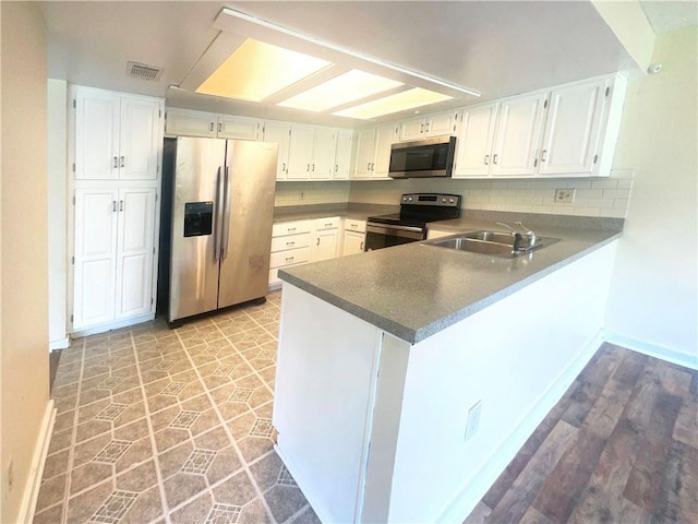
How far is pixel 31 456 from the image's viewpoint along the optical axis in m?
1.38

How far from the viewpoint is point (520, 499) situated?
141 centimetres

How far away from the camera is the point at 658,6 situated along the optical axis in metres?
2.12

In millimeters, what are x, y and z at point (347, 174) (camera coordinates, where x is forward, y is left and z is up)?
(4605, 22, 1203)

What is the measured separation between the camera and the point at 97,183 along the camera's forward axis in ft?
8.39

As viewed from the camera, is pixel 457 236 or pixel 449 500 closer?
pixel 449 500

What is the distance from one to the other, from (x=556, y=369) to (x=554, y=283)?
2.22 ft

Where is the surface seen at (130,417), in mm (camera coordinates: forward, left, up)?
(1814, 1180, -839)

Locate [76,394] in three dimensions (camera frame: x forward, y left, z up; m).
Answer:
(1.98, 1.60, -0.78)

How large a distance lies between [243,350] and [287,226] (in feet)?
5.49

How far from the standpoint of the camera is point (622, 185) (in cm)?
268

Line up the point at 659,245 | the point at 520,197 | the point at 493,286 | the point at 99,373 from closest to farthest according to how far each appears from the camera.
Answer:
1. the point at 493,286
2. the point at 99,373
3. the point at 659,245
4. the point at 520,197

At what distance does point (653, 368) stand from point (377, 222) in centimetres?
262

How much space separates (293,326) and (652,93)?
3.12m

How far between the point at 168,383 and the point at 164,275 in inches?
58.5

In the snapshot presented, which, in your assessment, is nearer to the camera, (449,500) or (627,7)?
(449,500)

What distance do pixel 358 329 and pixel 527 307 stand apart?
0.89 m

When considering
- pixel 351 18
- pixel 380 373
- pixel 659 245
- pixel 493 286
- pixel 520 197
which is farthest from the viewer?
pixel 520 197

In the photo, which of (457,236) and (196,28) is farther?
(457,236)

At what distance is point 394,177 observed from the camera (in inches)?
153

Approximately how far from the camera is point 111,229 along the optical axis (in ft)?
8.79

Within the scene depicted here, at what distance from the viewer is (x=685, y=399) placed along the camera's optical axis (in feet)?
7.04

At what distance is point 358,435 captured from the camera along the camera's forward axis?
3.62ft
